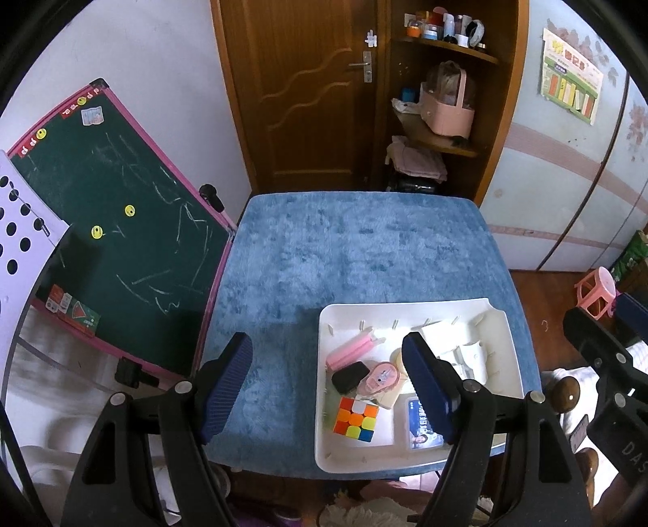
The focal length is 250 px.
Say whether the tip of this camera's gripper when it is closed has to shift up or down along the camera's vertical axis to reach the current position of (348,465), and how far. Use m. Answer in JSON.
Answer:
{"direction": "down", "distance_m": 0.224}

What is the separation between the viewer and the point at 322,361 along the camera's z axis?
0.329 m

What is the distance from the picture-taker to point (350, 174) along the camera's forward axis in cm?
151.9

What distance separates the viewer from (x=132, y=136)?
40.6 cm

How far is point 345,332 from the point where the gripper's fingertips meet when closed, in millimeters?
297

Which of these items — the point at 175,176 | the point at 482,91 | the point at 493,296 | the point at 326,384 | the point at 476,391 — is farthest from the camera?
the point at 482,91

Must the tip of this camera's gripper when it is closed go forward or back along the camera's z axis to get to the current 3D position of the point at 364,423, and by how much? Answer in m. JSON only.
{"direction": "forward", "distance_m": 0.151}

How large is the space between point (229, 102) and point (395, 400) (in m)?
1.533

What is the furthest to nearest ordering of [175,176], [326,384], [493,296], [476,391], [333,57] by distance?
[333,57]
[175,176]
[493,296]
[326,384]
[476,391]

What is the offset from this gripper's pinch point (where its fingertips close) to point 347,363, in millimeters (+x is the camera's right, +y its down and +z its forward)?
(36, 109, 241)

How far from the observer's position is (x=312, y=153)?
141.0cm

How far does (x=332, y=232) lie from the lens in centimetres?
56.2

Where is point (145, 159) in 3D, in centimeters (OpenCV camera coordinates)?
(-44.8, -27.9, 45.6)

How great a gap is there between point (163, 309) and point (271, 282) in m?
0.270

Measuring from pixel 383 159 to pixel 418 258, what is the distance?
110.1 cm

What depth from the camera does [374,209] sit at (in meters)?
0.603

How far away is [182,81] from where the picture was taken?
26.43 inches

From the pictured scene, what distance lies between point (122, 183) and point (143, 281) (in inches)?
9.20

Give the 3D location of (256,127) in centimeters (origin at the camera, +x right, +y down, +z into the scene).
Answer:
(-40.9, -85.9, 127.6)

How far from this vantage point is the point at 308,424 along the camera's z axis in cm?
33.2

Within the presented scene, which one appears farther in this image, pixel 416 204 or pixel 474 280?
pixel 416 204

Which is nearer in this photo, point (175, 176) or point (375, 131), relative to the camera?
point (175, 176)

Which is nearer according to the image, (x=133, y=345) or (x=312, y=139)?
(x=133, y=345)

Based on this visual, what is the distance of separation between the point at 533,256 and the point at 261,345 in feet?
5.092

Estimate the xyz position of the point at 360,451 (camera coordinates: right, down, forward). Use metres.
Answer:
(0.054, 0.269, 0.299)

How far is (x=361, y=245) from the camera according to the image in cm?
53.4

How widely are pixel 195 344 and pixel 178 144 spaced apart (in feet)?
2.546
